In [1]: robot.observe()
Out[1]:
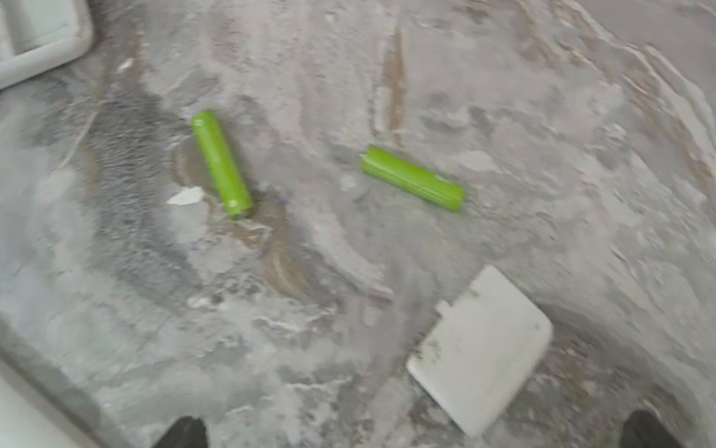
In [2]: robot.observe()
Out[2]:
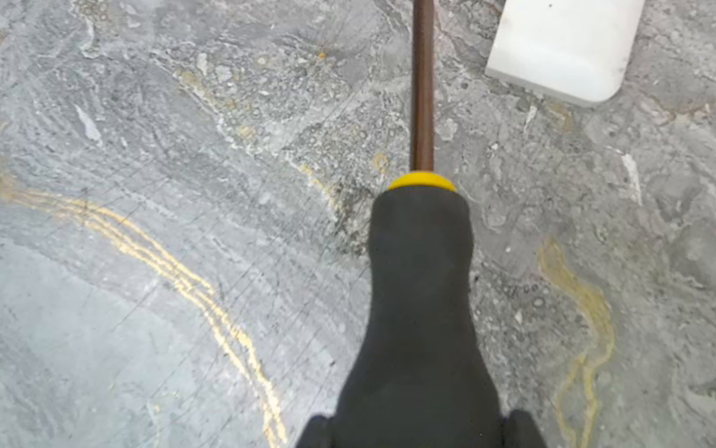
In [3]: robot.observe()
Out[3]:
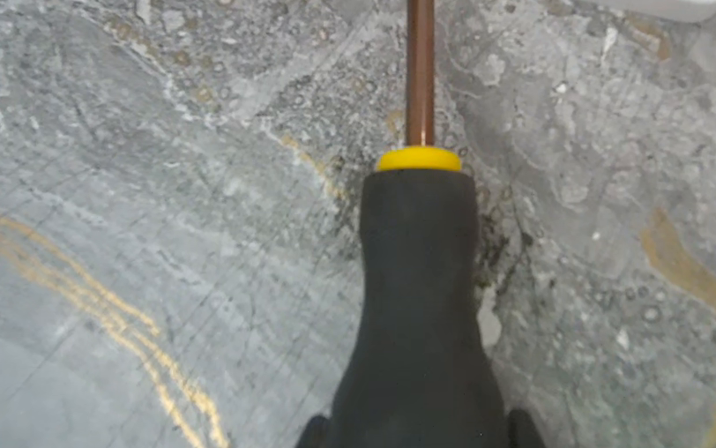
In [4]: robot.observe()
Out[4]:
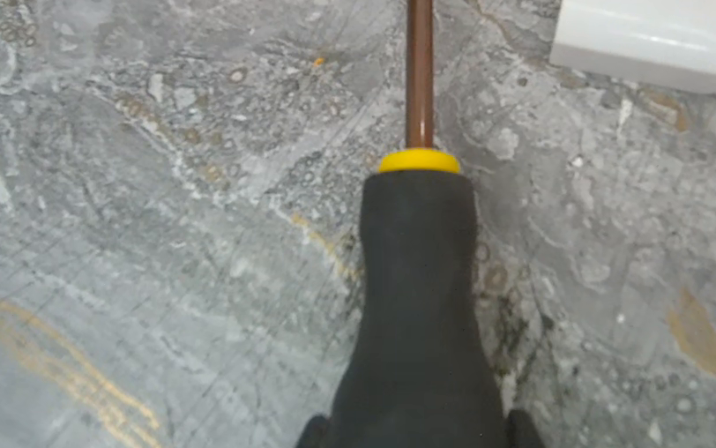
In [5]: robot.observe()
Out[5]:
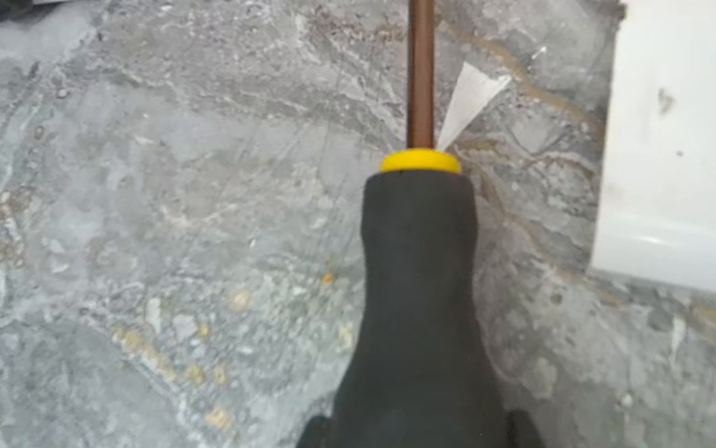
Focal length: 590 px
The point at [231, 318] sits 0.12 m from the camera.
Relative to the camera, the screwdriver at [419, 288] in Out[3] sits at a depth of 0.09 m.
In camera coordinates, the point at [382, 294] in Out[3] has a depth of 0.09 m.
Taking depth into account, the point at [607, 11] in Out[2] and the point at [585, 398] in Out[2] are 0.10 m apart.
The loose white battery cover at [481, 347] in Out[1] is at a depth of 0.22 m.
